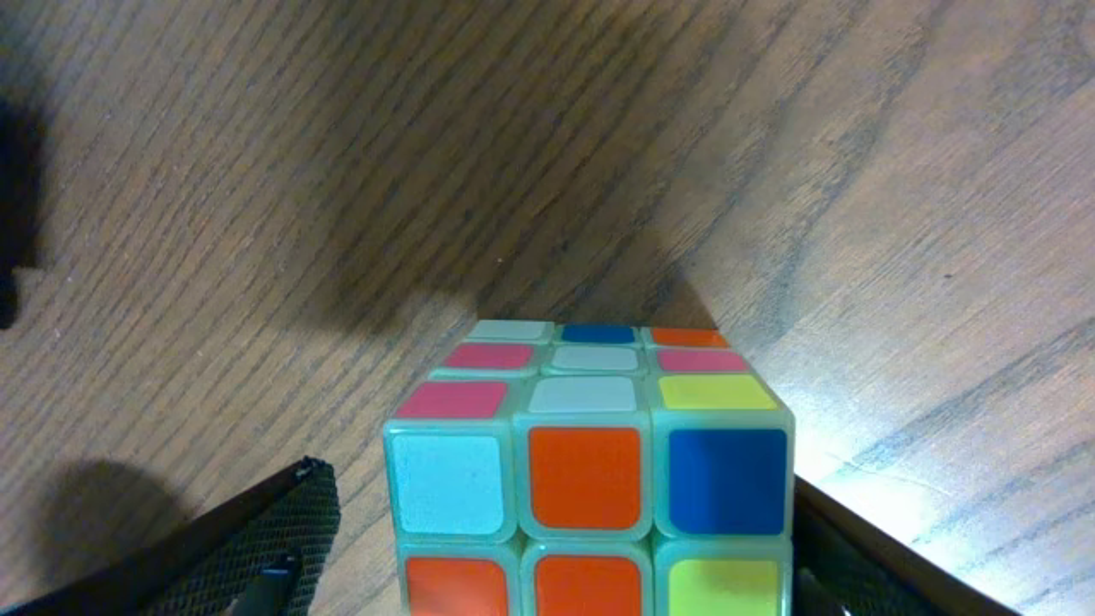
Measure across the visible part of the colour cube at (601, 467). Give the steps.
Real size ≈ 5.3 cm
Edge pixels: (387, 467), (791, 467)
Apparent size = 791 - 387 = 404 px
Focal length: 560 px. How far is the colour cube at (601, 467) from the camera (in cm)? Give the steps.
Depth = focal length * real size / apparent size = 560 * 5.3 / 404 = 7.3 cm
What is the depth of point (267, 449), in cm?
14.4
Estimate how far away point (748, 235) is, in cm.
12.0
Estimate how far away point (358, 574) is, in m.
0.148
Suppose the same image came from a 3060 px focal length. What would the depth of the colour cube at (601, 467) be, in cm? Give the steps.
Depth = focal length * real size / apparent size = 3060 * 5.3 / 404 = 40.1 cm
